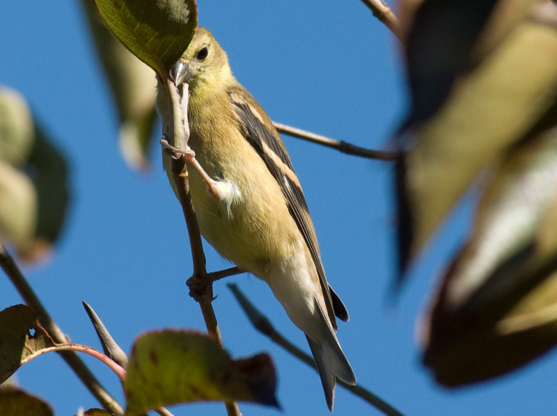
How far back from the lens is the blurred foreground leaf at (x=193, y=373)?
around 12.1 in
